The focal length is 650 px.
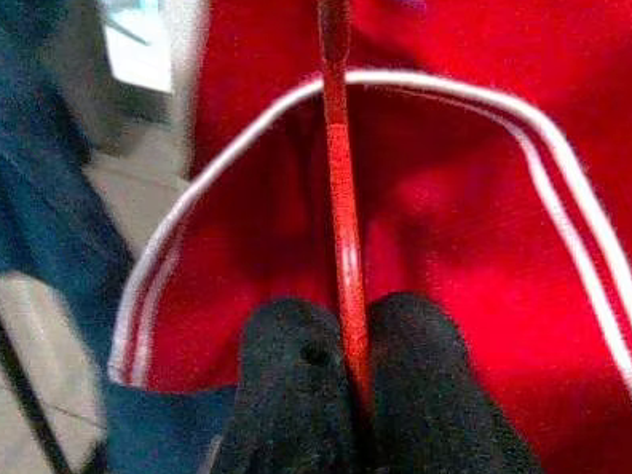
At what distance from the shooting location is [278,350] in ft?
0.256

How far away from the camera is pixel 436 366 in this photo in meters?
0.074

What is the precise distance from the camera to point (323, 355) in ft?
0.255

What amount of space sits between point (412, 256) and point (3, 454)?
0.878 meters

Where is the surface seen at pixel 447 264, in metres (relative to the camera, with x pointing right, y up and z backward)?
(0.027, -0.006, -0.131)

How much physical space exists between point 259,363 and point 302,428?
0.56 inches

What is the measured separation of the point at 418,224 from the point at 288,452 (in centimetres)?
7.8

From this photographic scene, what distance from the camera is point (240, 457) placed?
6.3 cm

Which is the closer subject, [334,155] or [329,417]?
[329,417]

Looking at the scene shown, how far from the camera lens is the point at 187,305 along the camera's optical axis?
0.134 meters

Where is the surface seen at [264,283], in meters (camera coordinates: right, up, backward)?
(-0.011, -0.010, -0.143)

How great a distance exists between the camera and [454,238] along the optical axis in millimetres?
129

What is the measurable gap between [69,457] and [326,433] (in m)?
0.890

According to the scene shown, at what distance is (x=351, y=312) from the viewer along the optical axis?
0.086m

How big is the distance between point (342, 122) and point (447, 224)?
0.138 ft

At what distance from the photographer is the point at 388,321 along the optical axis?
0.279 feet

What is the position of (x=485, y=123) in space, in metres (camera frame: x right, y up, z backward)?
(0.029, 0.019, -0.112)

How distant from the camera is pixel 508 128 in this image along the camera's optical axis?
4.39 inches
